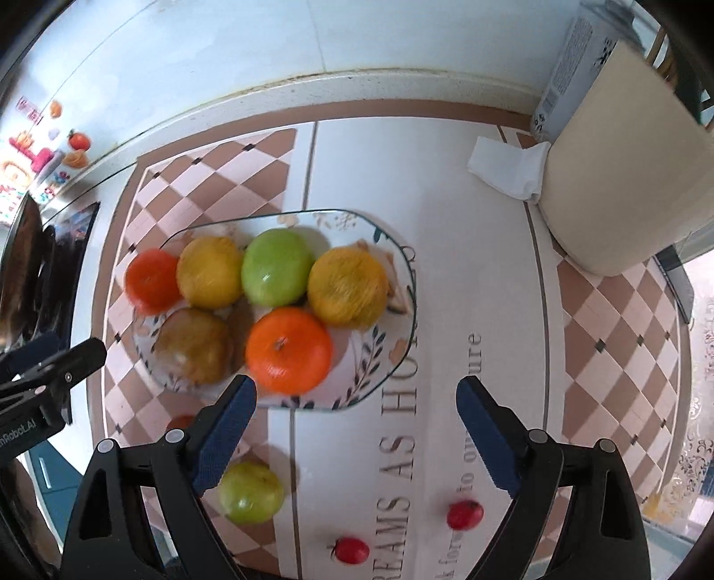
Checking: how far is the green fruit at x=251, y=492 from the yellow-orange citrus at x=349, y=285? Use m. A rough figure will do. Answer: 0.17 m
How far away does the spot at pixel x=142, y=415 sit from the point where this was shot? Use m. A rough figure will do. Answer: 0.23 m
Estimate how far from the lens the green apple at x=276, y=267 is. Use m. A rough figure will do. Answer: 0.18 m
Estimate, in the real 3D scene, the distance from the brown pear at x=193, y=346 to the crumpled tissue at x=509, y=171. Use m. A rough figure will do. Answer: 0.32 m
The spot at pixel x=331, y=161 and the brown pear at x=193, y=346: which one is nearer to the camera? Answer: The brown pear at x=193, y=346
